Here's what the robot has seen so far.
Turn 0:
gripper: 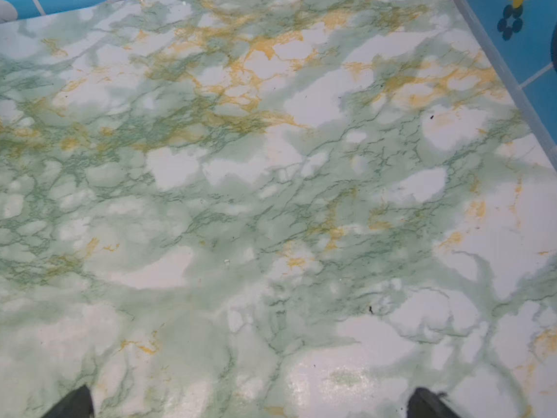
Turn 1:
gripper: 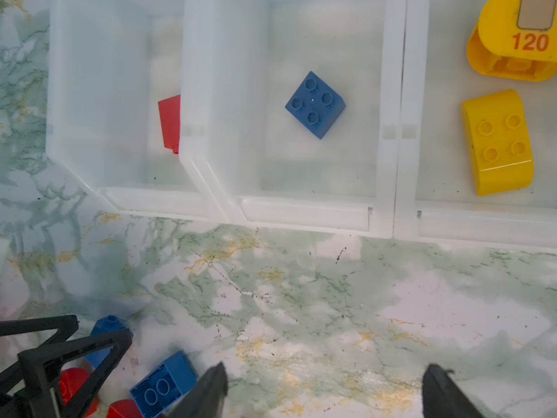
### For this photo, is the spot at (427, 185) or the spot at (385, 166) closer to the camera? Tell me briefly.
The spot at (385, 166), by the look of it.

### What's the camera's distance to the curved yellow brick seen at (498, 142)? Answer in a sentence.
That's 17.6 centimetres.

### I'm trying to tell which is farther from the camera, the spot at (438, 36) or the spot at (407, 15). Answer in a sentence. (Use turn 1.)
The spot at (438, 36) is the more distant one.

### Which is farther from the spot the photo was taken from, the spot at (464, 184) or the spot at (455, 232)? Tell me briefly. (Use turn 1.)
The spot at (464, 184), by depth.

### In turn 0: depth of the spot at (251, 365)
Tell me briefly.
Maybe 21.9 centimetres.

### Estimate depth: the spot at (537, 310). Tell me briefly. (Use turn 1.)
Roughly 18.6 centimetres.

